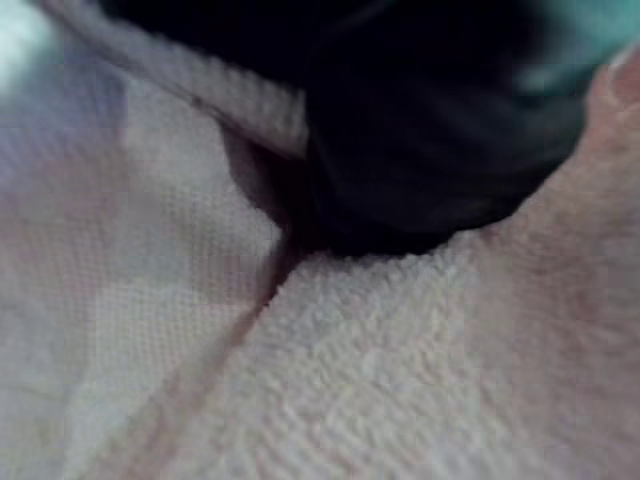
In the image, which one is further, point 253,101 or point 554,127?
point 253,101

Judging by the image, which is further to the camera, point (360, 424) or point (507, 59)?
point (360, 424)

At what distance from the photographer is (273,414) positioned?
0.276 feet

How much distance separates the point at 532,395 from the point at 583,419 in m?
0.01

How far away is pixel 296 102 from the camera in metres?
0.08

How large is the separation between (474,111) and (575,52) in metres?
0.02

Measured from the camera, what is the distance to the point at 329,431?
0.262ft

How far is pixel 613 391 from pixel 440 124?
0.08 m

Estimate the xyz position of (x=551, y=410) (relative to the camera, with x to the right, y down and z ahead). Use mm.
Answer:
(60, 43, 81)

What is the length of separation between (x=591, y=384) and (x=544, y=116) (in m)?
0.07

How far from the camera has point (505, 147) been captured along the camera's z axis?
0.211 feet

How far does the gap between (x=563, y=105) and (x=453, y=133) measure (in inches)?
0.82

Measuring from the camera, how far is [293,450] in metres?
0.08

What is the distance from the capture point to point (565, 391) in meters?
0.08

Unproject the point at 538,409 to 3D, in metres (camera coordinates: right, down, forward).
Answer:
(0.056, 0.043, 0.081)

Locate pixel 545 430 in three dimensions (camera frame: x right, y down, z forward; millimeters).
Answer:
(56, 46, 78)

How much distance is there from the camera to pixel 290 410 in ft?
0.27

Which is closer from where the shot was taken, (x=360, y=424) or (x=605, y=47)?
(x=605, y=47)

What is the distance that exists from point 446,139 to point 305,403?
0.247 ft

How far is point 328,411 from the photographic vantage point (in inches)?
3.22

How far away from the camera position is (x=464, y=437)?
7.8 centimetres
